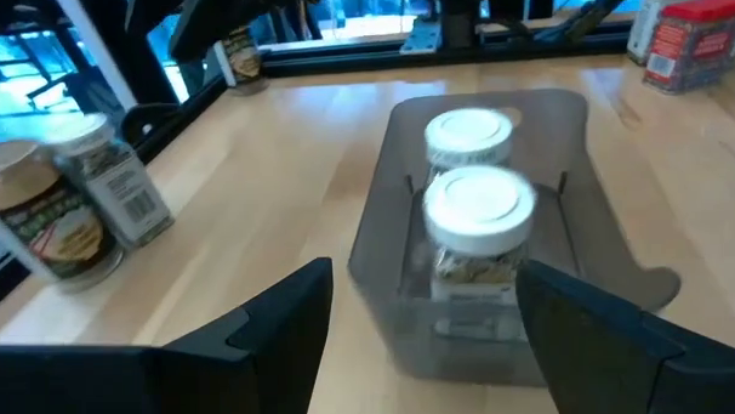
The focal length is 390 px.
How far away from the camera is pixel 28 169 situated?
0.27 meters

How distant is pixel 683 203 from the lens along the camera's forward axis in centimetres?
29.0

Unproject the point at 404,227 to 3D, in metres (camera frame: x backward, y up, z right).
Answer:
(-0.308, -0.016, 0.029)

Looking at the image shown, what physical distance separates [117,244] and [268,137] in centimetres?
20.2

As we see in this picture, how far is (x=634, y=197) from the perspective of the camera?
11.90 inches

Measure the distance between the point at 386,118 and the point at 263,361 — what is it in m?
0.42

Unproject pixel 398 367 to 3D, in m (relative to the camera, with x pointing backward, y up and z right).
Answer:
(-0.224, -0.092, 0.018)

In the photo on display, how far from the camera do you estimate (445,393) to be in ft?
0.70

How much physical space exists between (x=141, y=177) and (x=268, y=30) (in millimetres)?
2188

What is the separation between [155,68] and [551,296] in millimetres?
1433

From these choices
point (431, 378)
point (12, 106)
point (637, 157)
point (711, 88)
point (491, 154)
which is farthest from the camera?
point (12, 106)

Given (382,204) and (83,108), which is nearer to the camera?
(382,204)

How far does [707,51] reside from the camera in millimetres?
385

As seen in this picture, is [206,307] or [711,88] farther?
[711,88]

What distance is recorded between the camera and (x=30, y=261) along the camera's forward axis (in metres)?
0.29

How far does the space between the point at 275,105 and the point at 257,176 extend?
174 mm

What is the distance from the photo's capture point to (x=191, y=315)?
0.28m

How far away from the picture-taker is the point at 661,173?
0.32 meters

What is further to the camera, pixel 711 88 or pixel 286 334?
pixel 711 88

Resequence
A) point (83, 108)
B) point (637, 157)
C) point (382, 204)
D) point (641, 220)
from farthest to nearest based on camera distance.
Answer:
1. point (83, 108)
2. point (637, 157)
3. point (641, 220)
4. point (382, 204)

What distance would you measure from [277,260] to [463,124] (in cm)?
18.2

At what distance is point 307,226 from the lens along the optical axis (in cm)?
33.7

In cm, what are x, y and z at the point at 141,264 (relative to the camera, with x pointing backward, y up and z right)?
(-33.3, -4.8, -19.0)
